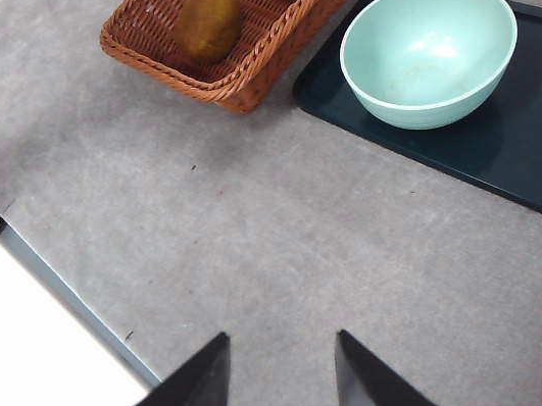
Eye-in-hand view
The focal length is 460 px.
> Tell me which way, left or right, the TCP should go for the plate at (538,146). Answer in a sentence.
In this image, the plate at (538,146) sits on the gripper's right.
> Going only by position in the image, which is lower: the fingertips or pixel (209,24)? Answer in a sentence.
In the image, the fingertips appear lower than pixel (209,24).
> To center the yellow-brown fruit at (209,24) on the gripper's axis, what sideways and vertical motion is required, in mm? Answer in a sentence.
It's 67 mm to the left and 100 mm up in the gripper's frame.
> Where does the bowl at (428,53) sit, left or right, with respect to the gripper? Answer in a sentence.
The side of the gripper that the bowl at (428,53) is on is the right.
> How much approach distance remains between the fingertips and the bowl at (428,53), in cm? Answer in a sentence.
The remaining forward travel before the fingers are even with the bowl at (428,53) is 31.4 cm.
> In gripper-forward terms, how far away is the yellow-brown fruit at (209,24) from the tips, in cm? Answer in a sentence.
The forward offset of the yellow-brown fruit at (209,24) from the gripper's fingertips along the gripper's pointing direction is 37.2 cm.
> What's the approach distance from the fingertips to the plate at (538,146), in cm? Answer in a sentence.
The gripper's remaining advance to be level with the plate at (538,146) is 22.6 cm.
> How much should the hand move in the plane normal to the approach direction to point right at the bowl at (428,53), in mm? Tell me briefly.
It's 124 mm to the right and 75 mm up.
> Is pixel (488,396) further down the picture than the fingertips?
Yes.
